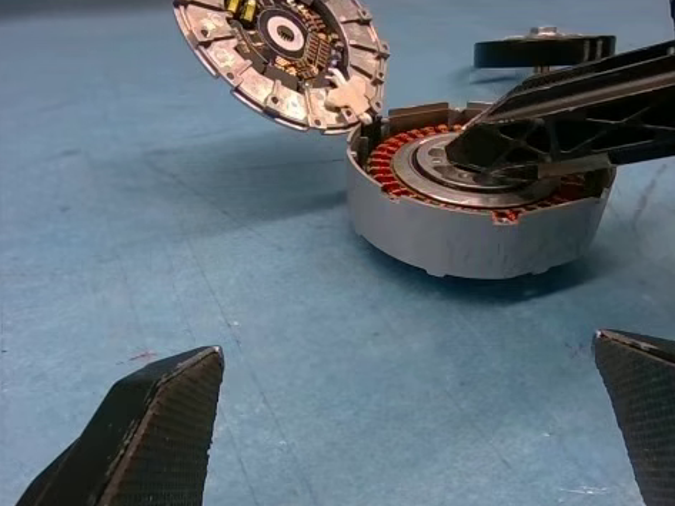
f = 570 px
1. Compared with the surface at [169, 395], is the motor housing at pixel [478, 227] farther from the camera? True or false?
true
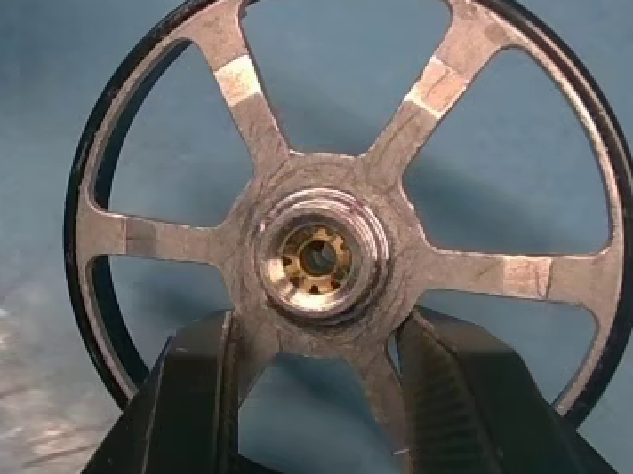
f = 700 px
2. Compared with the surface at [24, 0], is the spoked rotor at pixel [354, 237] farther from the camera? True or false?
false
